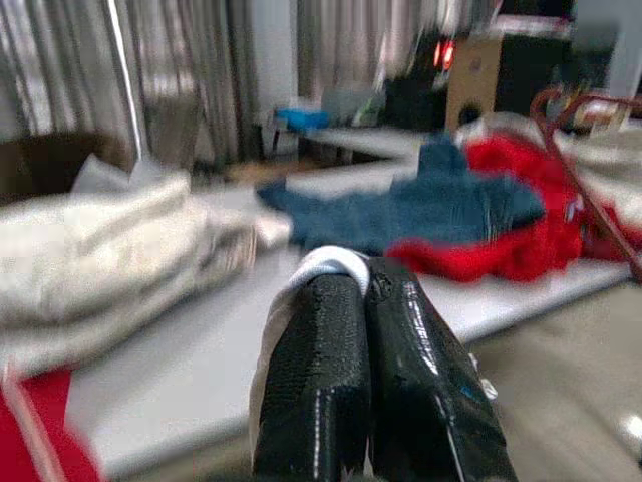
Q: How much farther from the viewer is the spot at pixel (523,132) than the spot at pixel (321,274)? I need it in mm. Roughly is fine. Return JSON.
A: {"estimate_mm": 613}
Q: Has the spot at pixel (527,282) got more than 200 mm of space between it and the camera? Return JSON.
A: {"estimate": true}
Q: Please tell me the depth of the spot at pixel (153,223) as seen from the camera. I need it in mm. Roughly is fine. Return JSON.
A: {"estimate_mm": 475}
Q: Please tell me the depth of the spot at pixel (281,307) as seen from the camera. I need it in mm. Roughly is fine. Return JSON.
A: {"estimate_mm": 88}
